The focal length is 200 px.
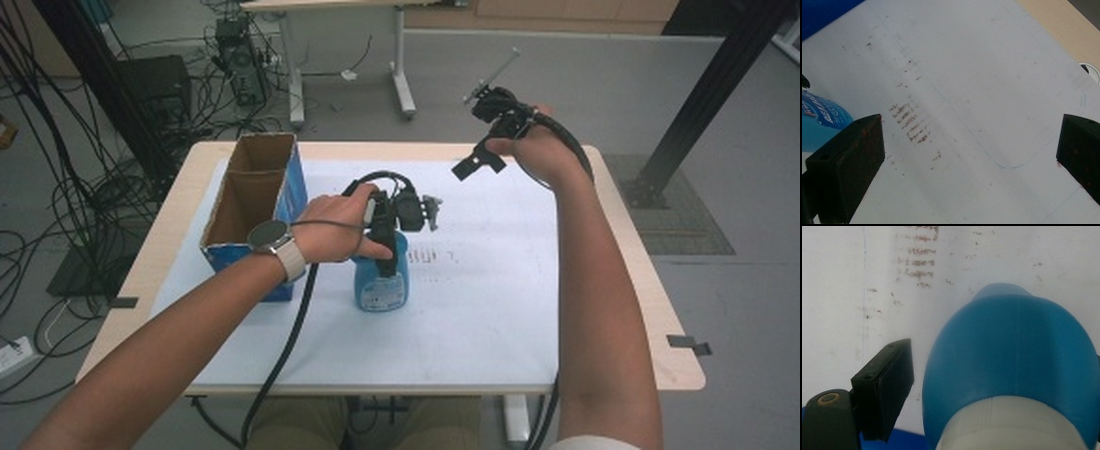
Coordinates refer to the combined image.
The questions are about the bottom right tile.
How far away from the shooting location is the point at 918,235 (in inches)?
8.33

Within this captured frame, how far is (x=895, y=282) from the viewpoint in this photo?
0.23m

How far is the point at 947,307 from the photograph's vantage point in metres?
0.23

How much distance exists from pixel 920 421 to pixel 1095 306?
237mm

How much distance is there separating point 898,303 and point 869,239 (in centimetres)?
7.5

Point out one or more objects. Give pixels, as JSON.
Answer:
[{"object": "bottle", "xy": [1012, 361]}]

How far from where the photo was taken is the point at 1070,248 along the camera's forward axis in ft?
0.59

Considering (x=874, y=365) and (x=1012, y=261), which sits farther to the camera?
(x=1012, y=261)

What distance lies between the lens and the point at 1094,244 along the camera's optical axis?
0.570 feet

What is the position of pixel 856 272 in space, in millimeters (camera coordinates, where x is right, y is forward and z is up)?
(-108, 235, 75)

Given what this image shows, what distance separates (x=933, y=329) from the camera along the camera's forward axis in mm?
234

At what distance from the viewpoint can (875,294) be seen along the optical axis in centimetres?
23.7

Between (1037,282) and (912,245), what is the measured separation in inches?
5.33

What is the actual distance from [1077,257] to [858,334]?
0.823ft

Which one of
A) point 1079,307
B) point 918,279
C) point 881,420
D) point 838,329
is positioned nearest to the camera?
point 881,420

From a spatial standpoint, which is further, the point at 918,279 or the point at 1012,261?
the point at 918,279

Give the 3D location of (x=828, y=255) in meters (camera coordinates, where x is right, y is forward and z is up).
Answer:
(-0.140, 0.236, 0.094)

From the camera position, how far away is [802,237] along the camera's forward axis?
0.24 metres
